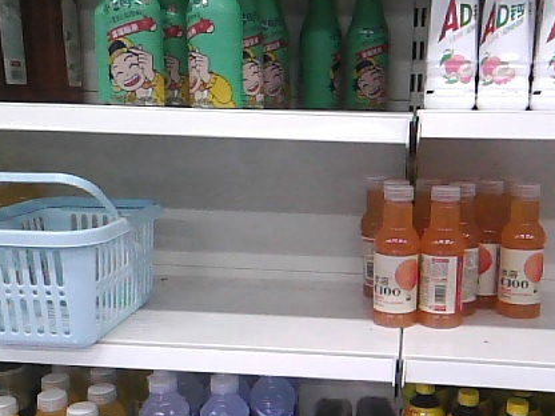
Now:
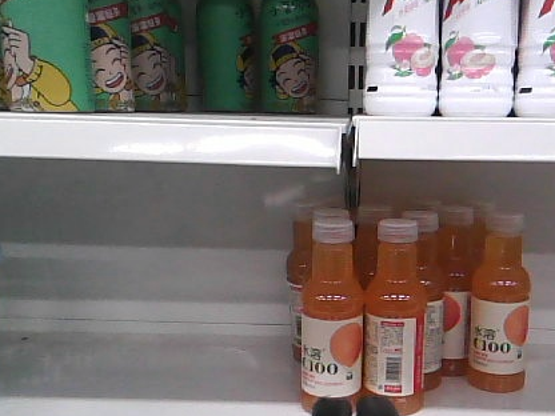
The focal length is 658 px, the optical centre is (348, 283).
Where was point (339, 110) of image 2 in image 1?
[402, 107]
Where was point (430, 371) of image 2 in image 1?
[467, 301]
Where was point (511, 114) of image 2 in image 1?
[527, 108]
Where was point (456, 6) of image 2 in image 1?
[489, 35]
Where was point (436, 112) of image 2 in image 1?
[475, 107]
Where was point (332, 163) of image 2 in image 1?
[402, 141]
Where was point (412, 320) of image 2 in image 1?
[455, 258]
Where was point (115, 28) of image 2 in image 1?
[254, 51]
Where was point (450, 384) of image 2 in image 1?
[482, 314]
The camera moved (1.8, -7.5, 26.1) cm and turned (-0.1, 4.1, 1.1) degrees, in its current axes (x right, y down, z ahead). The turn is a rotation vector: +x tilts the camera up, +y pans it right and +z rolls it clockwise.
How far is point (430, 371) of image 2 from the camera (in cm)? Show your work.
Same point in image 1: (467, 301)
Lens distortion: small
Corrected for the turn = (467, 301) rotated by (0.1, -4.1, -1.1) degrees = (419, 298)
Shift in y = 298 - 371 = -73 px
Pixels from centre = 298 - 283 = 15 px
Depth = (focal length * move down - pixels from centre * move ahead) / shift = (658 * (-7.5) - 15 * 26.1) / (-73) = (-4935 - 391.5) / (-73) = -5326.5 / (-73) = 73.0 cm
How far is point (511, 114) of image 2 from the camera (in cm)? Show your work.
Same point in image 1: (527, 108)
Lens distortion: small
Corrected for the turn = (527, 108) rotated by (0.1, -4.1, -1.1) degrees = (474, 107)
Shift in x = 474 - 511 = -37 px
Pixels from centre = 474 - 348 = 126 px
Depth = (focal length * move right - pixels from centre * move ahead) / shift = (658 * 1.8 - 126 * 26.1) / (-37) = (1184.4 - 3288.6) / (-37) = -2104.2 / (-37) = 56.9 cm
